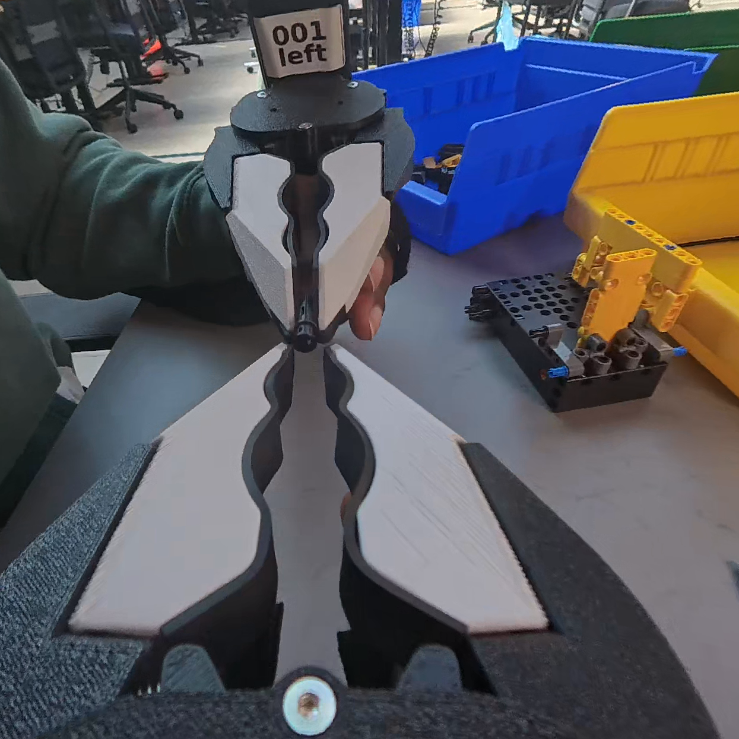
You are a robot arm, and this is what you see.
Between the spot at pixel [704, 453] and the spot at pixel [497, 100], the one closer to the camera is the spot at pixel [704, 453].
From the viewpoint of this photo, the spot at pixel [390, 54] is 2678 mm away.
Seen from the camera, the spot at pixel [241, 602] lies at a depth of 65 mm.
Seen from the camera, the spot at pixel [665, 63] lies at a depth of 490 mm.
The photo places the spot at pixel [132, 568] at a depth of 65 mm.
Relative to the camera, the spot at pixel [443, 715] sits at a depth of 50 mm.
